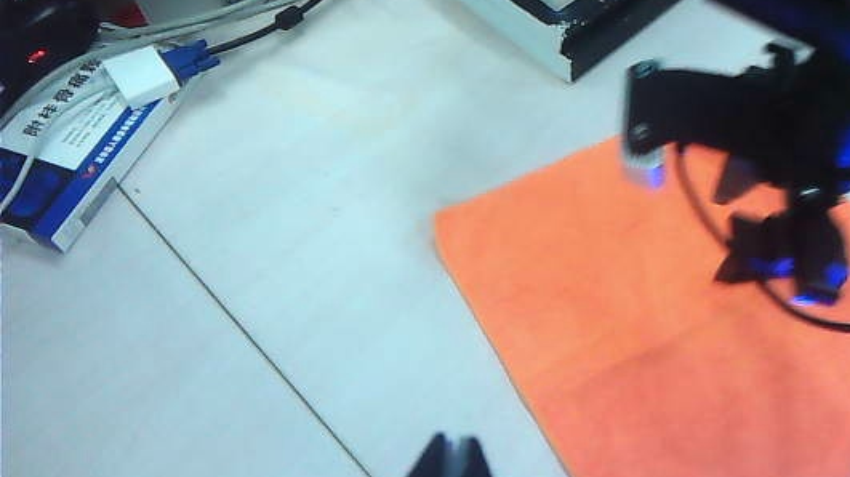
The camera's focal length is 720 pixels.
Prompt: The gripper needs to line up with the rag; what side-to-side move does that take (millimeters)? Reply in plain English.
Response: That's 118 millimeters right.

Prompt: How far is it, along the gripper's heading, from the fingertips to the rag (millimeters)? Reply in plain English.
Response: Close to 318 millimeters.

